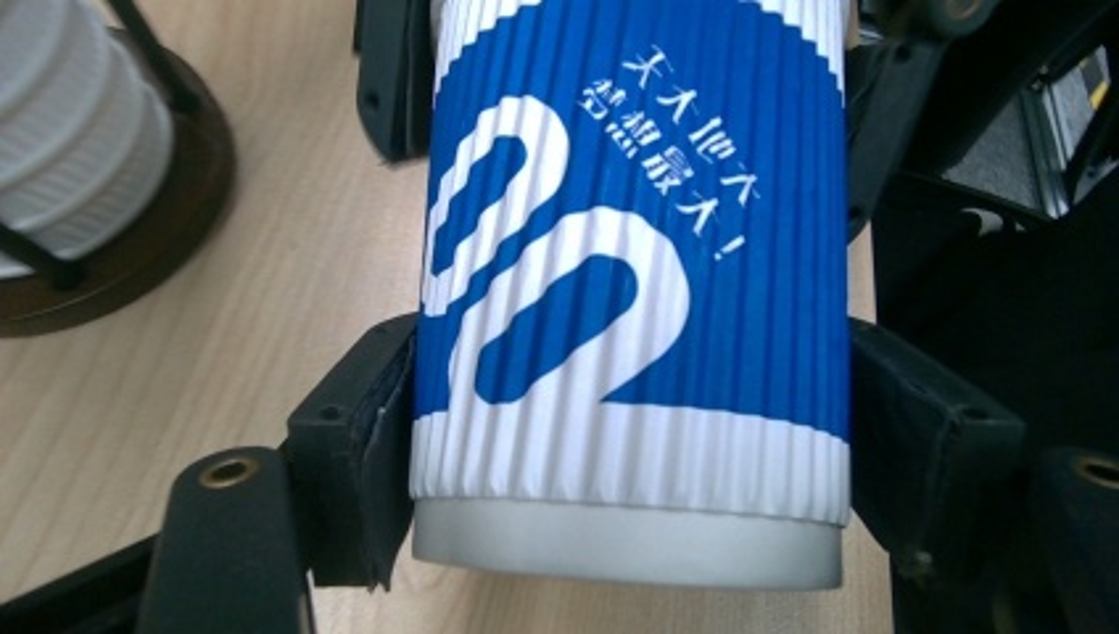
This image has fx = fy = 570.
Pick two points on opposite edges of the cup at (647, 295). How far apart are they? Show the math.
Physical size ≈ 5.0 cm
Edge pixels: (423, 295), (845, 295)
Size in the image = 845 - 423 = 422 px
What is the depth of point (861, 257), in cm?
19.5
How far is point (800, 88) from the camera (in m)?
0.063
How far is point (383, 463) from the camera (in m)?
0.071
